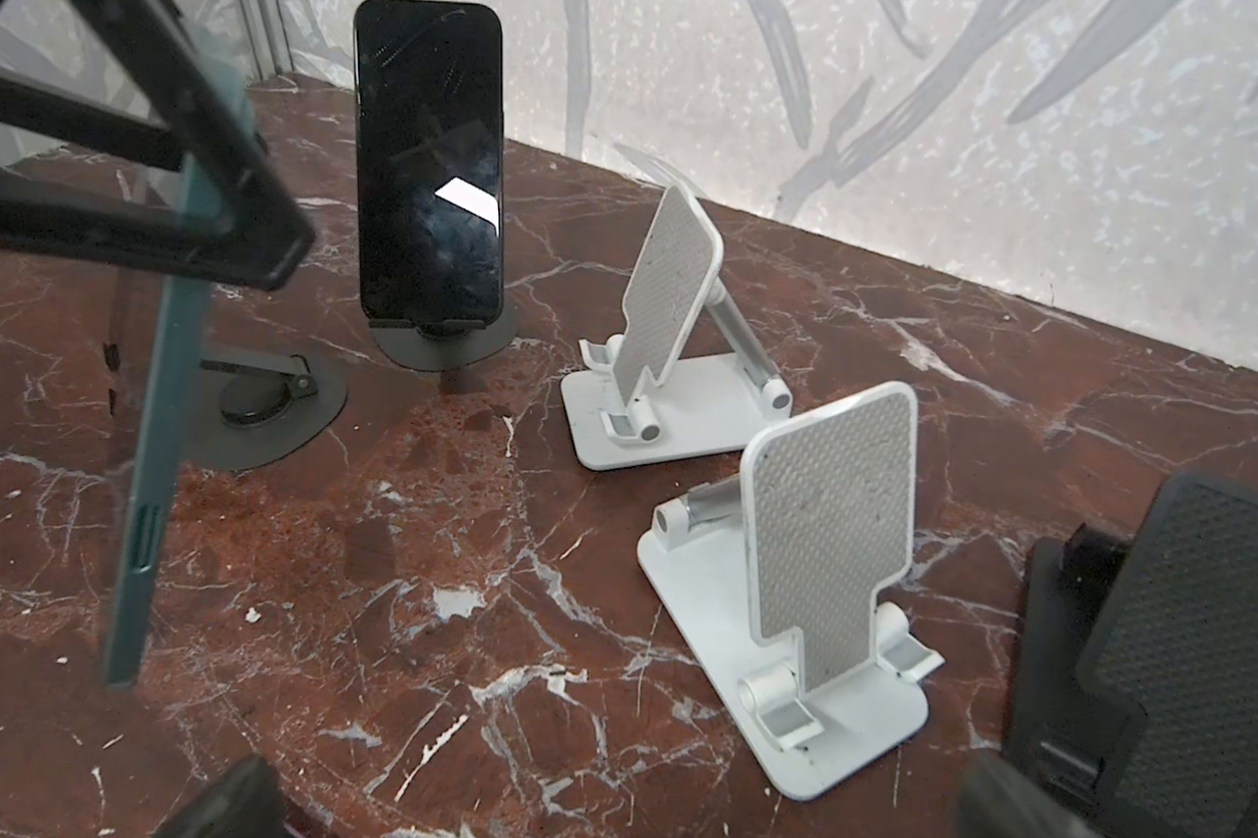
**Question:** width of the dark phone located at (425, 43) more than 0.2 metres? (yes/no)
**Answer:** No.

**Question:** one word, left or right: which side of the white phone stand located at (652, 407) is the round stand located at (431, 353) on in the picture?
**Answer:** left

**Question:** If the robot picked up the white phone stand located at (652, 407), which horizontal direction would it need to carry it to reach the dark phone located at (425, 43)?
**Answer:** left

